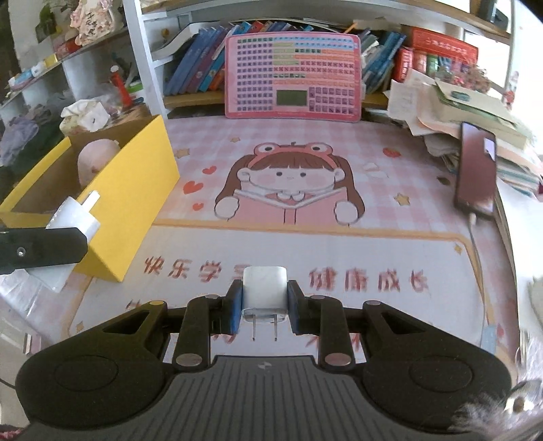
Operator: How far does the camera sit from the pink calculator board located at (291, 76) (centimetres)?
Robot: 49.2
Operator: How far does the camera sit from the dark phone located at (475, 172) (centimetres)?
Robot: 28.0
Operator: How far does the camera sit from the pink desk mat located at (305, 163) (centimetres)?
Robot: 40.3
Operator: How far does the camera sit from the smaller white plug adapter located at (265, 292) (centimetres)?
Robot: 12.4
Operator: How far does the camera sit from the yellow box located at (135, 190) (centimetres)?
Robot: 29.2
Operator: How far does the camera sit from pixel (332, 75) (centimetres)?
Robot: 47.3
